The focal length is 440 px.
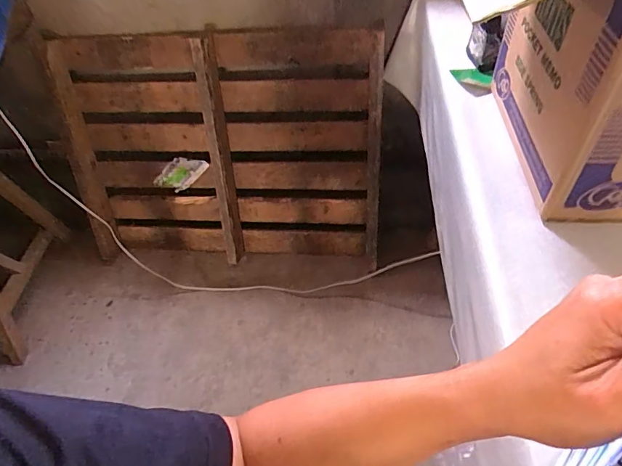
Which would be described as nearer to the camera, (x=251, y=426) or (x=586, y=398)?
(x=586, y=398)

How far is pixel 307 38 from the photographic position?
1181 millimetres

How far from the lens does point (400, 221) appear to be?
150.7 centimetres

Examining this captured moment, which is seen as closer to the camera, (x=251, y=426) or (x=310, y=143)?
(x=251, y=426)

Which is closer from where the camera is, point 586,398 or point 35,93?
point 586,398

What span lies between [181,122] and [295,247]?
547 millimetres

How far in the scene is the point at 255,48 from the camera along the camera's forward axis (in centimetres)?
120.1

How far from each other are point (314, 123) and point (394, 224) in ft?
1.61

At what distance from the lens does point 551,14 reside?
0.47 m

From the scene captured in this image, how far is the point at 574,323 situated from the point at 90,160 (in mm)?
1496

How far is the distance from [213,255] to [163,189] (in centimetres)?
28.4

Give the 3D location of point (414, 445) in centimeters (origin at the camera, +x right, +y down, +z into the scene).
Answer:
(5.8, 11.8, 24.3)

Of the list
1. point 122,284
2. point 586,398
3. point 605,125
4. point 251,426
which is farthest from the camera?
point 122,284

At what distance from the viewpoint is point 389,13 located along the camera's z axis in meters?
1.15

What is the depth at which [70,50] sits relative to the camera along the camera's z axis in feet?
4.10

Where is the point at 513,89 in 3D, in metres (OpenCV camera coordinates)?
(0.273, -0.194, 0.589)

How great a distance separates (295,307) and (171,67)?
0.81 m

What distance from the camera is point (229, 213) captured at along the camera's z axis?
4.754 feet

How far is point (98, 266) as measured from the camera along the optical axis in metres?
1.49

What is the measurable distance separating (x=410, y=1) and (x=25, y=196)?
1254 mm

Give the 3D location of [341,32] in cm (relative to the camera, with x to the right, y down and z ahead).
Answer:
(8.2, -53.3, 115.6)

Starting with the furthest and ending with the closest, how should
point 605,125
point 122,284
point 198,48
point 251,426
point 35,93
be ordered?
point 122,284 > point 35,93 > point 198,48 > point 605,125 > point 251,426

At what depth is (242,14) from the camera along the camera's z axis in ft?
4.00
